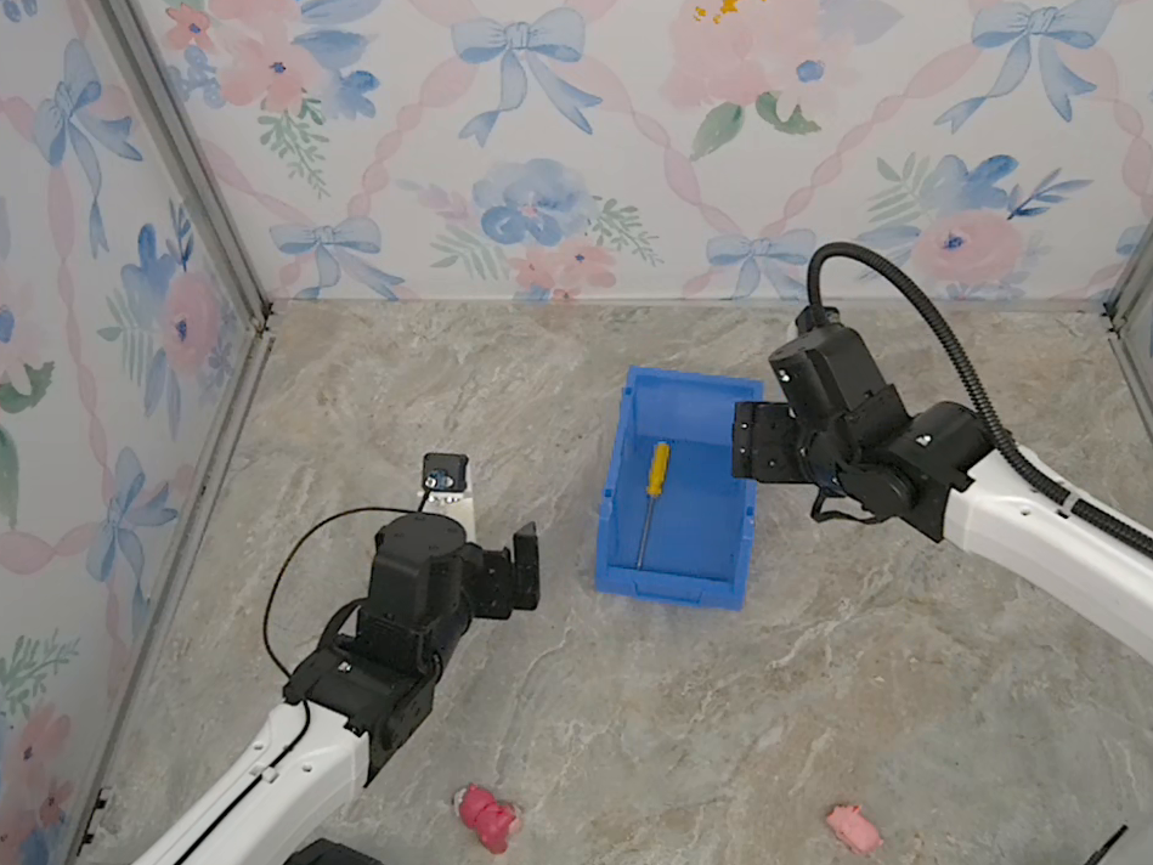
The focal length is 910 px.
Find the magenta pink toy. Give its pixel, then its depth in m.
(495, 824), 0.791 m
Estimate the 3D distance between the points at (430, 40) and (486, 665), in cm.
65.9
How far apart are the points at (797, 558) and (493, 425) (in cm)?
39.3
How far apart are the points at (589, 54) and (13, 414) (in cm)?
65.3
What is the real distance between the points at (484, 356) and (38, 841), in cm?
67.1
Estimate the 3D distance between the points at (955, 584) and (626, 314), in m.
0.534
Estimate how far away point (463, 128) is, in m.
1.058
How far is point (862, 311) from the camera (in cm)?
122.6
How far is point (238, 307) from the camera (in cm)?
122.4
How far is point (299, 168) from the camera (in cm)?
109.8
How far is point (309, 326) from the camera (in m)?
1.212
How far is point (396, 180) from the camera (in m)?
1.113
